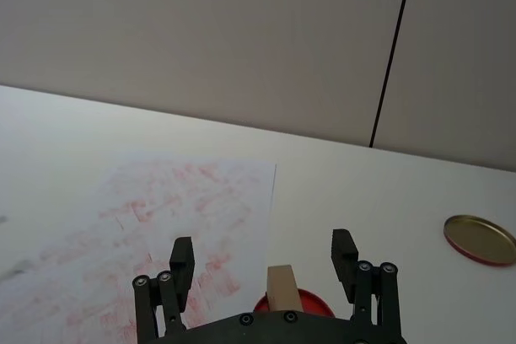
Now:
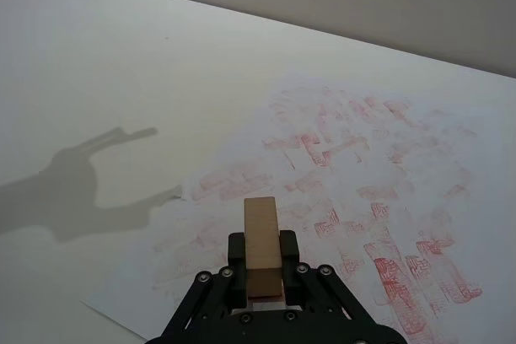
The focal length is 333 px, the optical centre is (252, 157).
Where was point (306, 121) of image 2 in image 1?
[136, 190]
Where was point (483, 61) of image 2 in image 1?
[273, 126]
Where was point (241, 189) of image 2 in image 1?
[77, 253]
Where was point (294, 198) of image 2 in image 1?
[120, 251]
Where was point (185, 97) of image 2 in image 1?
[32, 185]
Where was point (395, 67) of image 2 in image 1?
[211, 137]
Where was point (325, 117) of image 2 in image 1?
[152, 185]
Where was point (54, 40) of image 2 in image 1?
out of view
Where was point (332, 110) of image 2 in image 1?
[158, 178]
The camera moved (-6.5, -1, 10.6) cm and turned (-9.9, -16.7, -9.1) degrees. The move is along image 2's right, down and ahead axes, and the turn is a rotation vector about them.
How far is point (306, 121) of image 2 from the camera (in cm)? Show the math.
Same point in image 1: (136, 190)
Lens distortion: small
With the camera's turn undone = (136, 190) rotated by (9.9, 16.7, 9.1) degrees = (238, 122)
Parallax in x = 238 - 306 = -68 px
Pixels from centre = 238 - 252 = -14 px
Depth = (focal length × move right - pixels from centre × move ahead) / parallax = (333 × (-6.5) - (-14) × 10.6) / (-68) = (-2164.5 - (-148.4)) / (-68) = -2016.1 / (-68) = 29.6 cm
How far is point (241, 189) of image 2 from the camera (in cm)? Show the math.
Same point in image 1: (77, 253)
Lens distortion: small
With the camera's turn undone = (77, 253) rotated by (9.9, 16.7, 9.1) degrees = (183, 169)
Parallax in x = 183 - 241 = -58 px
Pixels from centre = 183 - 252 = -69 px
Depth = (focal length × move right - pixels from centre × move ahead) / parallax = (333 × (-6.5) - (-69) × 10.6) / (-58) = (-2164.5 - (-731.4)) / (-58) = -1433.1 / (-58) = 24.7 cm
